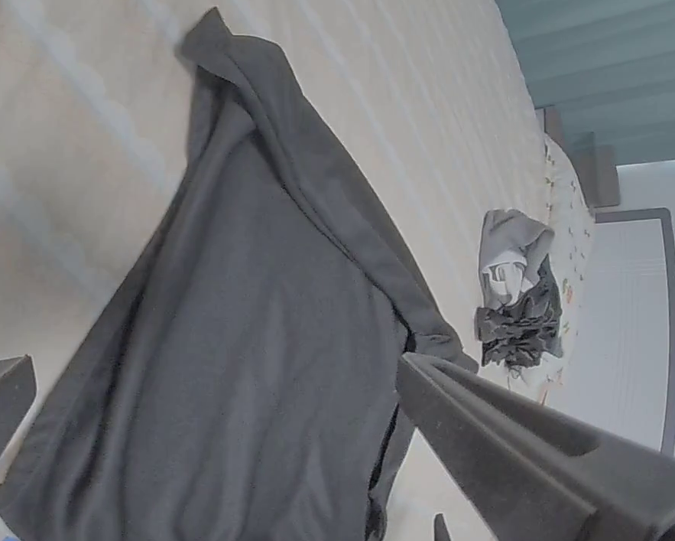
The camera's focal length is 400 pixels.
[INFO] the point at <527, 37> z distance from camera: 139.1 centimeters
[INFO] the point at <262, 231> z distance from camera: 28.1 centimeters
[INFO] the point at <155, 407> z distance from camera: 22.1 centimeters
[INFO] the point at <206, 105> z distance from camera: 23.2 centimeters
